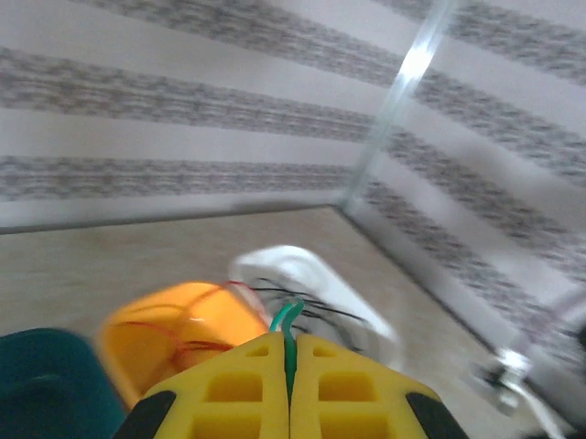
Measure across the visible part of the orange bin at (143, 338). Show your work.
Physical size ≈ 16.2 cm
Edge pixels: (106, 369), (234, 296)
Size in pixels = sqrt((234 - 106)^2 + (369 - 296)^2) = 147 px
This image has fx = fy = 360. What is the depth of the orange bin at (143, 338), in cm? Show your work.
Depth = focal length * physical size / size in pixels = 360 * 16.2 / 147 = 39.7 cm
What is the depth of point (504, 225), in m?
0.677
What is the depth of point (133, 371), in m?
0.389
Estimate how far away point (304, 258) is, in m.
0.588
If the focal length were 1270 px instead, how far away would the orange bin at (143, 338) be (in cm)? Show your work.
Depth = focal length * physical size / size in pixels = 1270 * 16.2 / 147 = 140.0 cm
